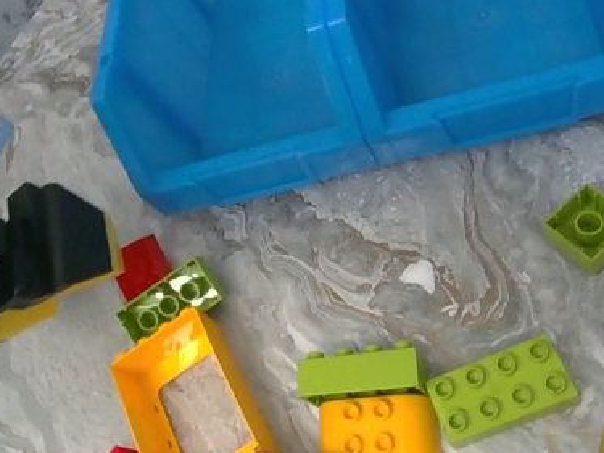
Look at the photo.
Coming at the green brick located at 522,382 from the side opposite the gripper: is that from the left or right in the image? Answer: right
To come at the green brick located at 522,382 from its side facing away from the gripper, should you approach it from its right or left, in the camera's view? Answer: right
